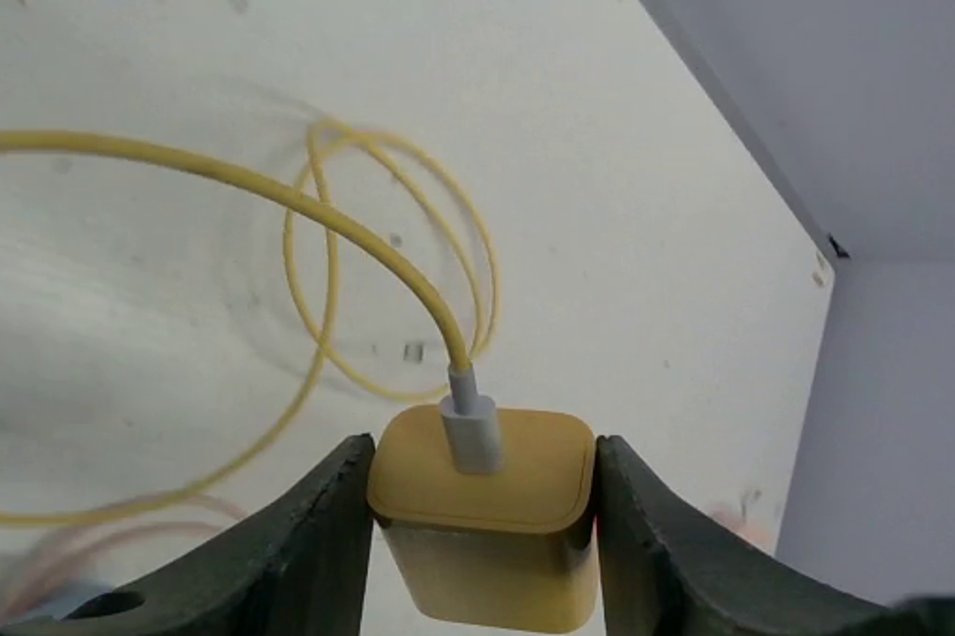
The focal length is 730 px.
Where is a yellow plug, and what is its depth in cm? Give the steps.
Location: (490, 548)
Edge pixels: (376, 514), (592, 524)
Size in pixels = √((592 - 376)² + (524 - 514)²) = 216 px
Physical size ≈ 3.9 cm
Distance from the camera = focal length × physical size / size in pixels = 730 × 3.9 / 216 = 13.2 cm
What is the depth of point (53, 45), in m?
0.211
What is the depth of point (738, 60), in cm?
52.7
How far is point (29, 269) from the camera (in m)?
0.212
